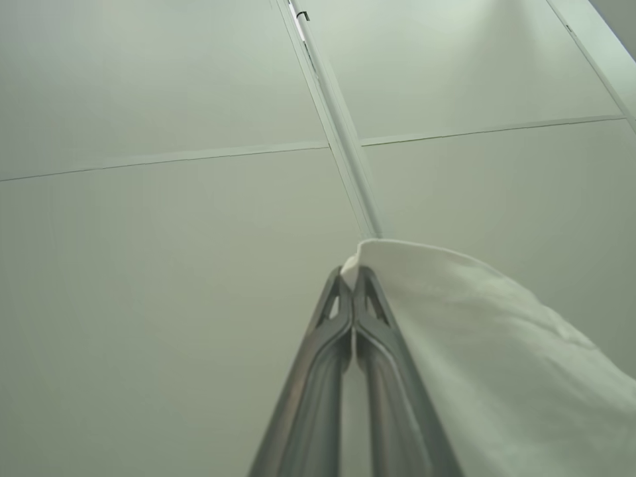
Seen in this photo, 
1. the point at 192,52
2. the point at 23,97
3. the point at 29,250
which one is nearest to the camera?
the point at 29,250

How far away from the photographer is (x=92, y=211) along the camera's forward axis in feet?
1.481

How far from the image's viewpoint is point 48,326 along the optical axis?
1.311ft

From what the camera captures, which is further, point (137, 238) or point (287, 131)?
point (287, 131)

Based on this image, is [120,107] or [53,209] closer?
[53,209]

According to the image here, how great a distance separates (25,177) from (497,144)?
74.5 centimetres

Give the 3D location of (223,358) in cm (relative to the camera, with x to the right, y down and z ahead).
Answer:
(-11.4, 14.7, 40.3)

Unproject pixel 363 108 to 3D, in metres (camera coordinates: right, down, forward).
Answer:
(0.082, -0.232, 0.587)

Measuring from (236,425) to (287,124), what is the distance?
0.444 m

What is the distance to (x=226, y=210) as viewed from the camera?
478mm

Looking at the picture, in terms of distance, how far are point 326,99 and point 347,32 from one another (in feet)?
0.620

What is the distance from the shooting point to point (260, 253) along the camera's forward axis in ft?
1.505

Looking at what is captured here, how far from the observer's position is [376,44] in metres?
0.655

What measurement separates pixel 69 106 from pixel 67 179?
0.126 meters

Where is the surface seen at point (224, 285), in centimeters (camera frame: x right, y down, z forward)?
(-11.9, 6.2, 43.4)

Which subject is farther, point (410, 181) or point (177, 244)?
point (410, 181)

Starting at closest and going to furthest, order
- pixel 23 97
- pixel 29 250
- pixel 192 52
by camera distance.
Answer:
1. pixel 29 250
2. pixel 23 97
3. pixel 192 52

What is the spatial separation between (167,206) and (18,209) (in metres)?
0.174

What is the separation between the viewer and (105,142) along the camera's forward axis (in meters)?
0.498

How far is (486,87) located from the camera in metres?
0.649

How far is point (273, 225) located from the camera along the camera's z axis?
0.480 m

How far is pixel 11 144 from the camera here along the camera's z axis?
0.474m

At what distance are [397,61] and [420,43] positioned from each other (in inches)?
3.48
